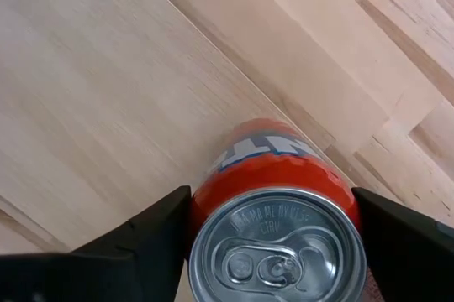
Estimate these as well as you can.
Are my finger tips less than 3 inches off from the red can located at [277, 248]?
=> Yes.
